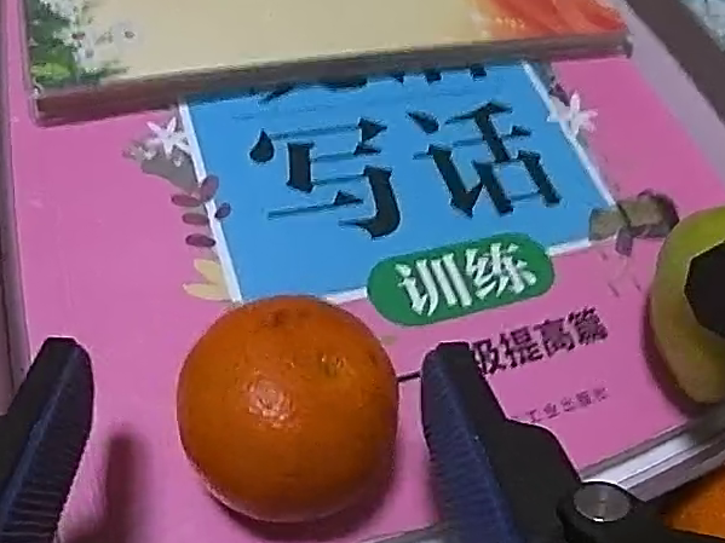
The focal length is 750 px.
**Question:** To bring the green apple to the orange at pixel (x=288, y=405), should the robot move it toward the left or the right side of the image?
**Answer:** left

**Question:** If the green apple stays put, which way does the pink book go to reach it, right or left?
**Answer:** right

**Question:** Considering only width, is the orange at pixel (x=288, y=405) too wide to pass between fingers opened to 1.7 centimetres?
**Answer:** yes

